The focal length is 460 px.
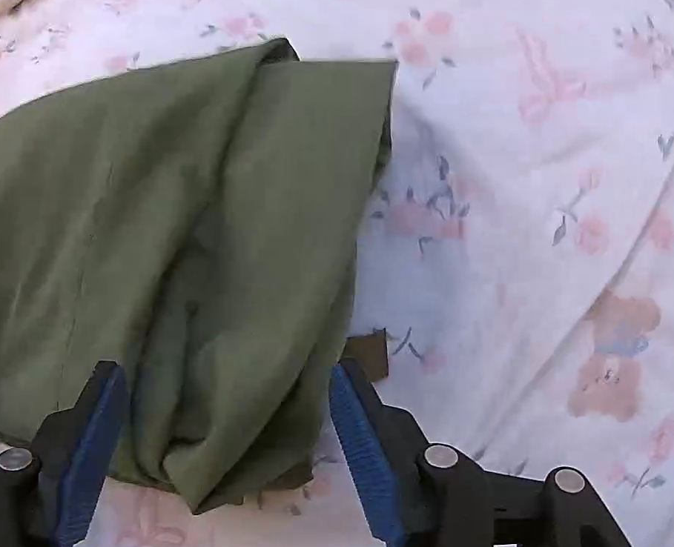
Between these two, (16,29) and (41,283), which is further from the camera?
(16,29)

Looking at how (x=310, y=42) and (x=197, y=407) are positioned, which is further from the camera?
(x=310, y=42)

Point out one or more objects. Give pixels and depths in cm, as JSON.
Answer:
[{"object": "pants", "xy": [156, 236], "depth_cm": 18.8}]

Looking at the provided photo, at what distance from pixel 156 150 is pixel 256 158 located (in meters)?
0.048

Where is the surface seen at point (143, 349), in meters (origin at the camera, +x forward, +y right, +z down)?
(0.179, -0.081, 0.033)

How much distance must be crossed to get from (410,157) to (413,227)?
0.133 feet

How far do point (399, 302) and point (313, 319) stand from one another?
69mm

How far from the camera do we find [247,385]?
0.168 metres

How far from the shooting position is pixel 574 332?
210mm

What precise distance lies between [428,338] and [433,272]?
0.109 ft

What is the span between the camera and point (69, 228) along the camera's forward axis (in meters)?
0.196

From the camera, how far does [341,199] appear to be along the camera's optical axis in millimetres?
189

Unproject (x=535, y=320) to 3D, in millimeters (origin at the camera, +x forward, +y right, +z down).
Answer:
(215, 102, 24)

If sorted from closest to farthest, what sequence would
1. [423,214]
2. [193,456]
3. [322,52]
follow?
[193,456] < [423,214] < [322,52]

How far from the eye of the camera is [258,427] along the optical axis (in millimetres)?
169

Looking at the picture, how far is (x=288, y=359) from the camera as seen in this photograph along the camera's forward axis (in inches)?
6.73

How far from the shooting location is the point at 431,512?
73mm

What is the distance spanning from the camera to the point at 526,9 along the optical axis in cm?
25.1
